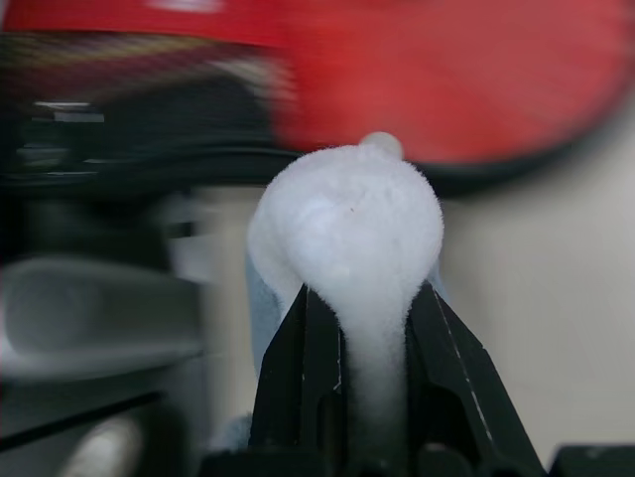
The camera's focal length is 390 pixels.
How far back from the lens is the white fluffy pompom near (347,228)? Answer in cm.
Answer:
7.3 cm, roughly.
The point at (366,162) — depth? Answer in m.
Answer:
0.083 m.
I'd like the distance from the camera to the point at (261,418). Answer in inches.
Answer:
It's roughly 2.3 in from the lens.
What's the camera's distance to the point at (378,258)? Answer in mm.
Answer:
The camera is 71 mm from the point at (378,258).
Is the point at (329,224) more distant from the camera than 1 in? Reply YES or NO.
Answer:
YES
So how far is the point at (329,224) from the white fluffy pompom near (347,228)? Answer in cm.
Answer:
Roughly 0.4 cm.
